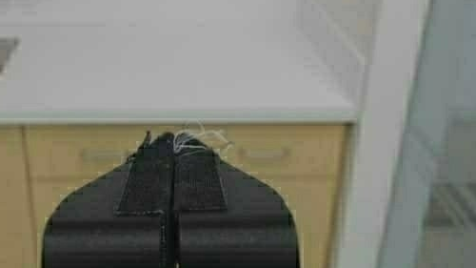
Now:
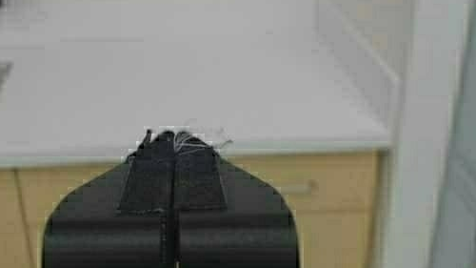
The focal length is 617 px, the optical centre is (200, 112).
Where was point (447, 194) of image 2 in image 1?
[404, 164]
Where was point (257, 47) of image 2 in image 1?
[243, 34]
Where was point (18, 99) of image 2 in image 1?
[25, 68]
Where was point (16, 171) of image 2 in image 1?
[23, 129]
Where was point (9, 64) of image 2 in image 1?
[17, 40]
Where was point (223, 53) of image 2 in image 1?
[211, 38]
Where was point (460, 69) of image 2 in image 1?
[417, 52]
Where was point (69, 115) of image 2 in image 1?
[72, 83]
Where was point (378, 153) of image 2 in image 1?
[345, 125]
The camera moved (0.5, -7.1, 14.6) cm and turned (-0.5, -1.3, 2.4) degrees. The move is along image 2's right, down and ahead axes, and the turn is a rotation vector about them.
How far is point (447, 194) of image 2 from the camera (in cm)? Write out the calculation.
Match in image 1: (404, 164)
Lens distortion: small
Corrected for the turn = (404, 164) rotated by (0.5, 1.3, -2.4) degrees = (421, 150)
Parallax in y = 150 - 194 = -44 px
Pixels from centre = 150 - 112 = 38 px
Depth = (focal length · move down - pixels from centre · move ahead) / parallax = (617 · (-7.1) - 38 · 14.6) / (-44) = (-4380.7 - 554.8) / (-44) = -4935.5 / (-44) = 112.2 cm
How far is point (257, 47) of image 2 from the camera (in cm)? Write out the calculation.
Match in image 1: (243, 34)
Lens distortion: small
Corrected for the turn = (243, 34) rotated by (0.5, 1.3, -2.4) degrees = (254, 26)
Parallax in y = 26 - 47 = -21 px
Pixels from centre = 26 - 112 = -86 px
Depth = (focal length · move down - pixels from centre · move ahead) / parallax = (617 · (-7.1) - (-86) · 14.6) / (-21) = (-4380.7 - (-1255.6)) / (-21) = -3125.1 / (-21) = 148.8 cm
